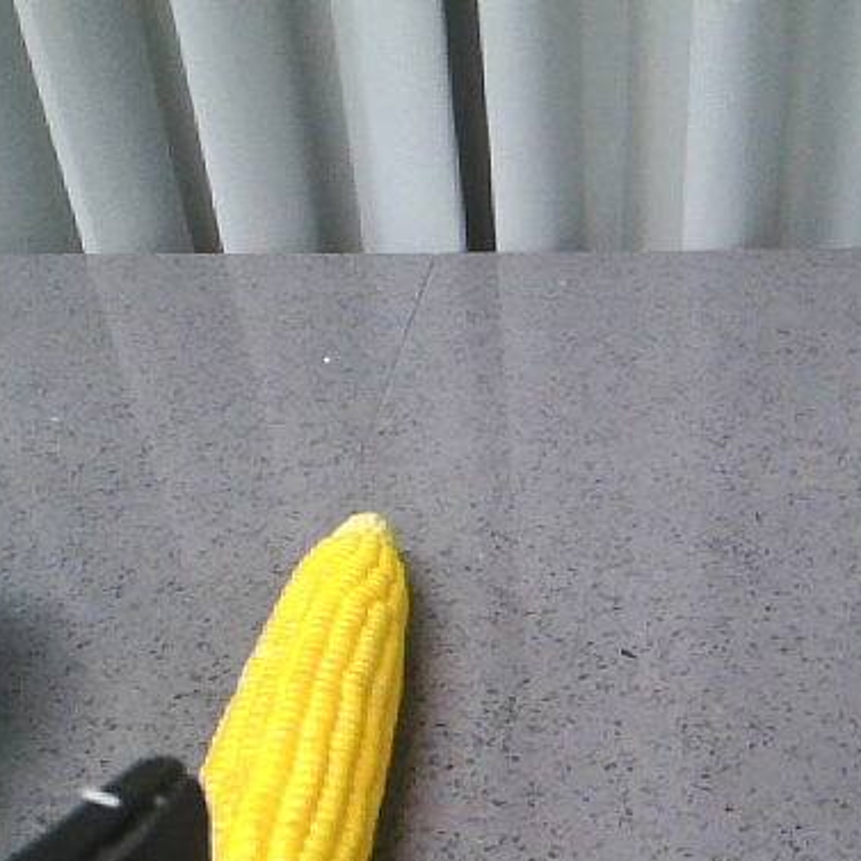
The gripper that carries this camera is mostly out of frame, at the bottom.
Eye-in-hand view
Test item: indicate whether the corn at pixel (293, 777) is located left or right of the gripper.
Left.
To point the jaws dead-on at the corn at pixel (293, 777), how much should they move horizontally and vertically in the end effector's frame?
Left: 7.3 centimeters, down: 9.7 centimeters.
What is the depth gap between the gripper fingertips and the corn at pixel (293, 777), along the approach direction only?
Approximately 15.7 centimeters.
